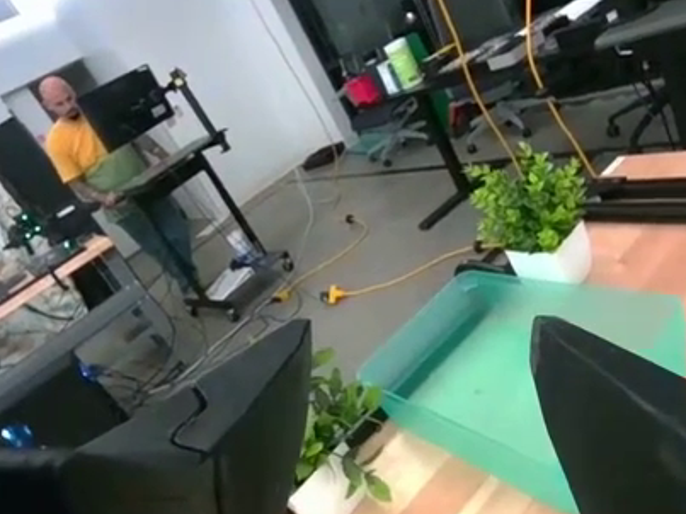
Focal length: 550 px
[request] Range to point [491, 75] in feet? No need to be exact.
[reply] It's 7 ft away.
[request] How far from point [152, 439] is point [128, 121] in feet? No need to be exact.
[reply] Estimated: 11 ft.
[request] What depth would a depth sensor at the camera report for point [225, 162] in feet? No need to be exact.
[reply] Approximately 17 ft.
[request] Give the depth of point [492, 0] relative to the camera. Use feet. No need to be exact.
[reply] It's 12 ft away.
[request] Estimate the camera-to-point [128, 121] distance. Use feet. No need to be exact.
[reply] 10 ft.
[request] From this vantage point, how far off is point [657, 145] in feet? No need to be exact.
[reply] The depth is 9 ft.
